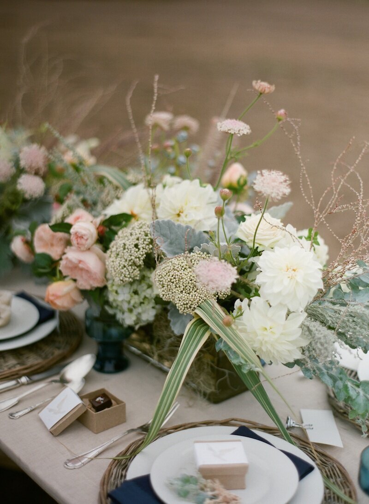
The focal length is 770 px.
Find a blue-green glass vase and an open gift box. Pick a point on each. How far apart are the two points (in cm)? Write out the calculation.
Blue-green glass vase: at (107, 340), depth ~ 122.2 cm
Open gift box: at (103, 415), depth ~ 107.7 cm
Difference in the image plane ~ 8.9 cm
Depth difference = 122.2 - 107.7 = 14.5 cm
Straight-line distance = sqrt(difference in the image plane**2 + depth difference**2) = sqrt(8.9**2 + 14.5**2) = 17.0 cm
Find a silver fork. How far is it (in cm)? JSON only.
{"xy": [101, 447], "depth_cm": 103.6}
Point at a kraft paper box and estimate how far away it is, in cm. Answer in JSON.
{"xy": [222, 462], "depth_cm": 89.4}
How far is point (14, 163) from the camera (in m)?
1.58
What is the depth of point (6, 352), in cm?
125.1
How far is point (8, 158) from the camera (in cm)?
157.4
